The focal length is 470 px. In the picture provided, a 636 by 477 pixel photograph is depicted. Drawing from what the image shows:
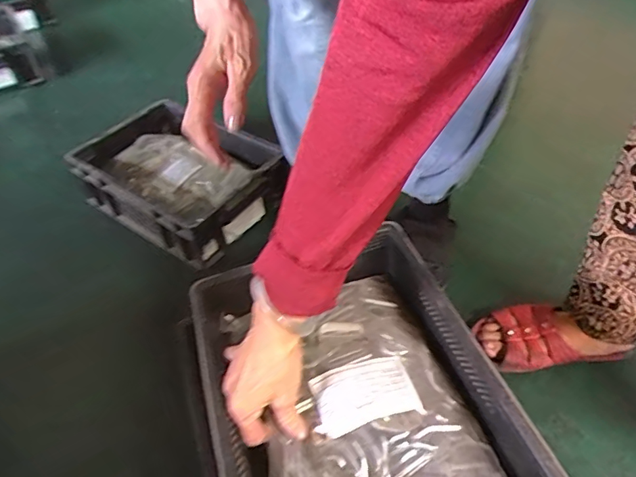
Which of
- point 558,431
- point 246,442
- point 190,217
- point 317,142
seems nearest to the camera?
point 317,142

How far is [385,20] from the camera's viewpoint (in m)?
0.22

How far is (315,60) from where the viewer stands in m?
0.65

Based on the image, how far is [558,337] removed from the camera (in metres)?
0.64

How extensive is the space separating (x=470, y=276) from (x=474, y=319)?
0.436ft

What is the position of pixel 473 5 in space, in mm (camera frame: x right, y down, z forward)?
(68, -101, 206)

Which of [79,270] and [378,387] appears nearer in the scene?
[378,387]

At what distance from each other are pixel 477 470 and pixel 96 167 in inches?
29.23

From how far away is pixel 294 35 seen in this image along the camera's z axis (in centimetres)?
63.4

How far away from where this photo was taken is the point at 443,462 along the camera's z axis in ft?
1.34

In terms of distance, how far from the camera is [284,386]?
0.39 m

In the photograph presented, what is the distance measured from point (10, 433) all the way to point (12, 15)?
112.0 centimetres

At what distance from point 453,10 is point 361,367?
33.2cm

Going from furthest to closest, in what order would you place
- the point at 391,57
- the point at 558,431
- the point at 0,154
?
the point at 0,154 > the point at 558,431 > the point at 391,57

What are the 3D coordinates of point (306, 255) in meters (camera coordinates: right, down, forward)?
(-0.008, 0.011, 0.320)

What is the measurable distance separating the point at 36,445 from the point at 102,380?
110mm

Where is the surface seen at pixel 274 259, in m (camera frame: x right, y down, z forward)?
(-0.031, 0.015, 0.341)

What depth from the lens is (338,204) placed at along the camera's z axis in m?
0.29

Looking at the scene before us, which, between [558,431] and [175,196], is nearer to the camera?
[558,431]

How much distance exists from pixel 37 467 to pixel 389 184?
588 mm

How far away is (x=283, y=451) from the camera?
425 millimetres

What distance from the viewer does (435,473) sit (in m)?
0.41

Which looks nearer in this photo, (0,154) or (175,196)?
(175,196)
